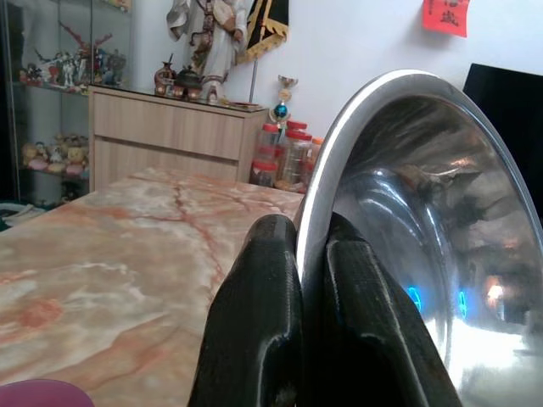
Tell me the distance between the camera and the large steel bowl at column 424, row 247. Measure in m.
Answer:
0.175 m
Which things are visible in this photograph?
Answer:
A shiny metal bowl, black gripper fingers, a marble-patterned table, a wooden cabinet, jars with red lids, a statue, a trophy, and a glass display case with figurines are visible.
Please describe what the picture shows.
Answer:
The picture shows black gripper fingers holding a shiny metal bowl by its rim above a marble-patterned table, with a cabinet, a statue and a display case in the background.
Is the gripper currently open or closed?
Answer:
The gripper is closed on the rim of an object.
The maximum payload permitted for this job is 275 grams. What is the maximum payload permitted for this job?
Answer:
275 grams
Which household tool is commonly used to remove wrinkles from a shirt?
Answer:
A clothes iron
